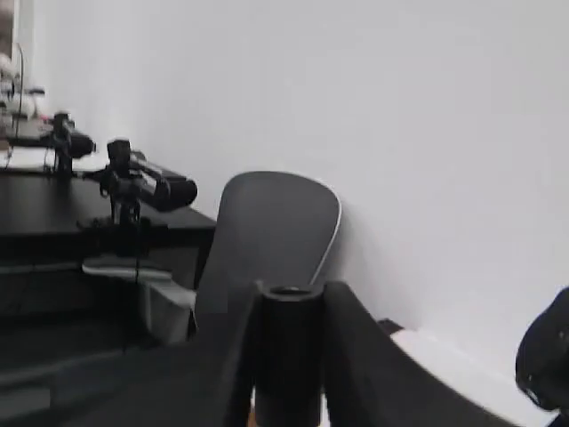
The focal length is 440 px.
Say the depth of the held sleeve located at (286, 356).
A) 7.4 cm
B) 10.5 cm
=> B
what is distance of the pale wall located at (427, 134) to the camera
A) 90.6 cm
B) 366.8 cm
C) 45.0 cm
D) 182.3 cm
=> A
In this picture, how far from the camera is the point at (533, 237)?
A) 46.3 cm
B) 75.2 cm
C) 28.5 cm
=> B
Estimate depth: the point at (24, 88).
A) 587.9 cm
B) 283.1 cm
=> B
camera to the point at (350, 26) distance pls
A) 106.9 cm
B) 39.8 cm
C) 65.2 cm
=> A
